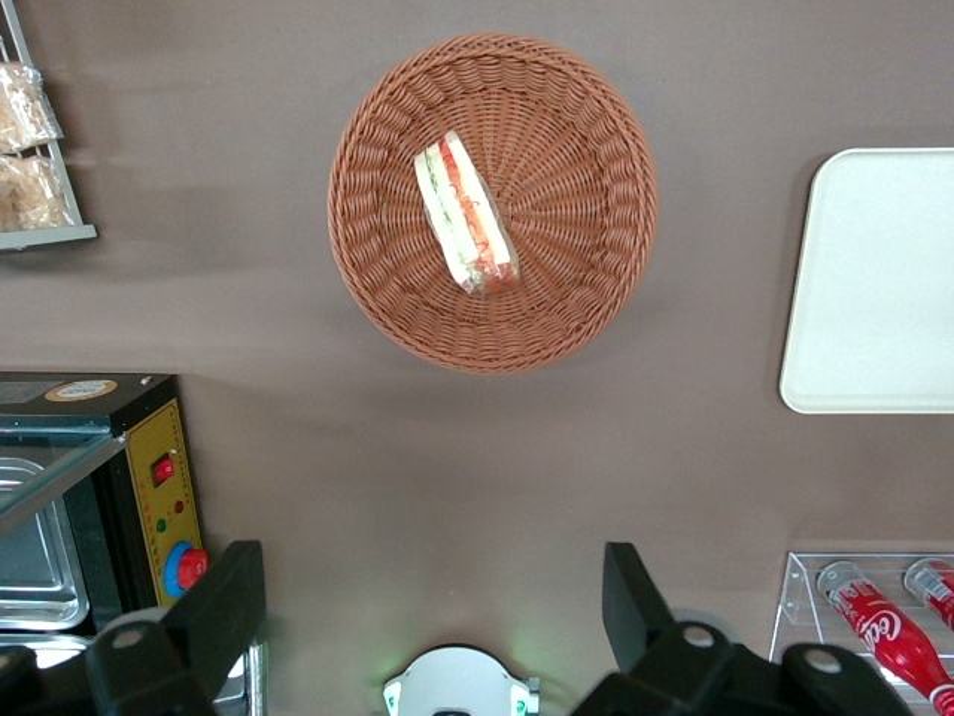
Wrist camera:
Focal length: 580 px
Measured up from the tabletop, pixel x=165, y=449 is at 52 mm.
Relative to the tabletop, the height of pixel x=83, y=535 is 131 mm.
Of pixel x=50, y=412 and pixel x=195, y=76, pixel x=195, y=76 is lower.
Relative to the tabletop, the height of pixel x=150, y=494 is 91 mm.
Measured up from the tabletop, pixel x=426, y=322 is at 29 mm.
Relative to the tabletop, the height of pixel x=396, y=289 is 22 mm.
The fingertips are 448 mm off the tabletop.
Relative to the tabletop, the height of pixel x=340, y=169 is 56 mm.
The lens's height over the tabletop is 586 mm.
